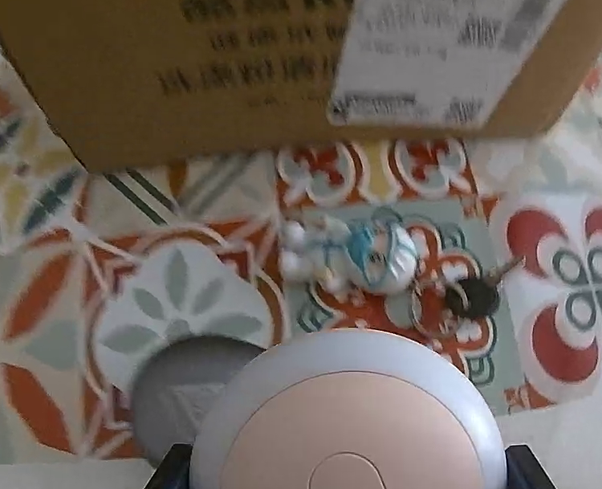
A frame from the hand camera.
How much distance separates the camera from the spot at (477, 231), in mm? I'd say 211 millimetres.
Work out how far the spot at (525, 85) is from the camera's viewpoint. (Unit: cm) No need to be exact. Close to 19 centimetres.
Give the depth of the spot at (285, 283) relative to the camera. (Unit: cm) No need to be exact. It's 20 centimetres away.
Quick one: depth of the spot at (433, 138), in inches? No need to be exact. 9 inches, roughly.
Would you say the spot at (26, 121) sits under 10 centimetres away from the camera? no
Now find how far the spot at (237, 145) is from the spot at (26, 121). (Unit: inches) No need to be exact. 6 inches
